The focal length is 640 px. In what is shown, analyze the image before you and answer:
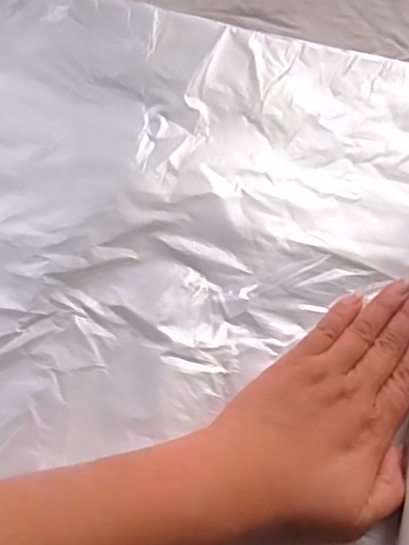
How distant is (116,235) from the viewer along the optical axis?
1.218 ft

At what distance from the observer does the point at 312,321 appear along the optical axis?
1.185ft

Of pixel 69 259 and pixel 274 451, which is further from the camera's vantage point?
pixel 69 259

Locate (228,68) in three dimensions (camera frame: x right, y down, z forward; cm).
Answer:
(1.5, -12.9, 39.9)

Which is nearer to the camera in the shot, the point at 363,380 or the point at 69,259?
the point at 363,380

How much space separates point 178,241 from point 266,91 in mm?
113

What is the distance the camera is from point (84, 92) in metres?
0.399

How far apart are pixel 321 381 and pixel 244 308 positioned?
61mm

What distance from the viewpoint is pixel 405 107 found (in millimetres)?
394

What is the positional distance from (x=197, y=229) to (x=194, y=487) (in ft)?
0.484

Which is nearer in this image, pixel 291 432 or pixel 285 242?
pixel 291 432

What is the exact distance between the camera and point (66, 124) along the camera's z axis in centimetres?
39.4

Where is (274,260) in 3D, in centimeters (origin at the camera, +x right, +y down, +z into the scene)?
(4.0, -0.7, 36.8)

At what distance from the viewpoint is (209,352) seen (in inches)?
14.04

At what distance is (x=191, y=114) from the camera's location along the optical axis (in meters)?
0.393

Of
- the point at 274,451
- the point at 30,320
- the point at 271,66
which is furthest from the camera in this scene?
the point at 271,66

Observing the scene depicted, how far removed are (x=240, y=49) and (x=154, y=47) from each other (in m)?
0.055

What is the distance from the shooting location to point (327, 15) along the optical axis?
429 mm

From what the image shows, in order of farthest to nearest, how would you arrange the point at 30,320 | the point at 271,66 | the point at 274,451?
the point at 271,66 → the point at 30,320 → the point at 274,451

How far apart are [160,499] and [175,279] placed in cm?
12.7

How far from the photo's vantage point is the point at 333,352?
1.115 ft

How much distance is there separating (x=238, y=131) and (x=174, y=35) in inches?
3.05

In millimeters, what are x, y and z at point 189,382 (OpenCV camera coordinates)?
(-8, 59, 352)
